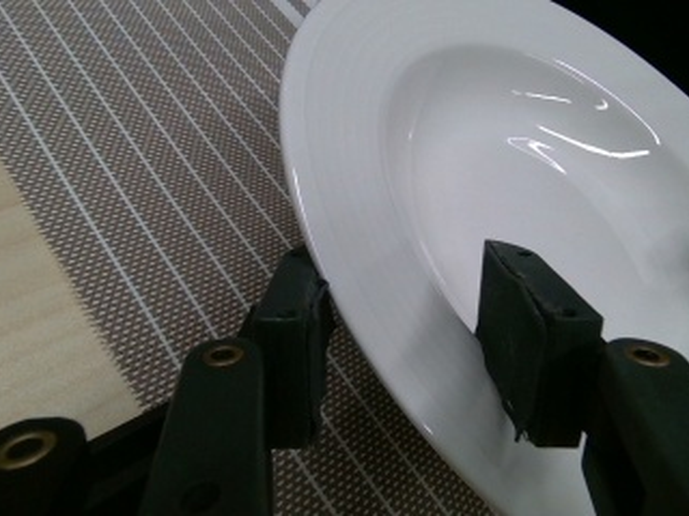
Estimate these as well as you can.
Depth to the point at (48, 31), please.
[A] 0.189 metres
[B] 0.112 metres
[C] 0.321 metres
[A] 0.189 metres
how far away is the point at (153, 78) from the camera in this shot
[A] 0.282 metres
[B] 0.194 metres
[B] 0.194 metres
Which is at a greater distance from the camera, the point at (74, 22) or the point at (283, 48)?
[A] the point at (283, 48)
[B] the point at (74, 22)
[A] the point at (283, 48)
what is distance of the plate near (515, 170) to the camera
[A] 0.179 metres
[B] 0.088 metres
[A] 0.179 metres
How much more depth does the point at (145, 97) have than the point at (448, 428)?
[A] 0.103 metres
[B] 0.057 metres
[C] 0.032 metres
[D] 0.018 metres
[A] 0.103 metres
